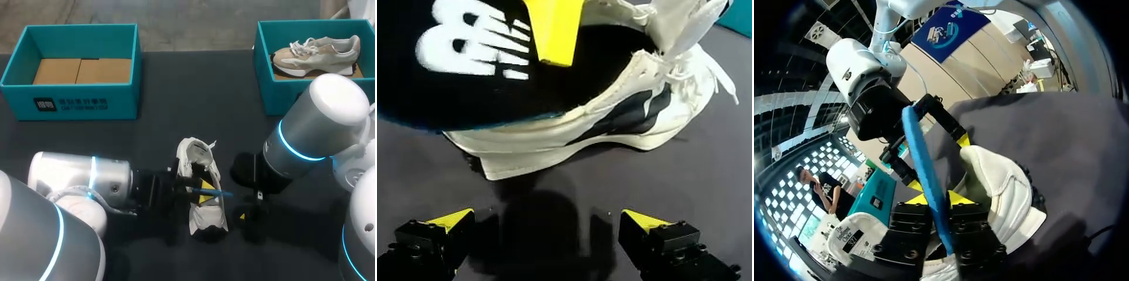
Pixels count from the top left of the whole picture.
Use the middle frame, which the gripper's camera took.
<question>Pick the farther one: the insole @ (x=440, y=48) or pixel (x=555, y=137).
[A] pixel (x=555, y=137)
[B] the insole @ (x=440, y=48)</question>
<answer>[A] pixel (x=555, y=137)</answer>
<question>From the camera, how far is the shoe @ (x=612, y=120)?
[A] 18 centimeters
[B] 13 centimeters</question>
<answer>[B] 13 centimeters</answer>
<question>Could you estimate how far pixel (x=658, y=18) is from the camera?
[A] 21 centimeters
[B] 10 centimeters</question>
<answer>[B] 10 centimeters</answer>
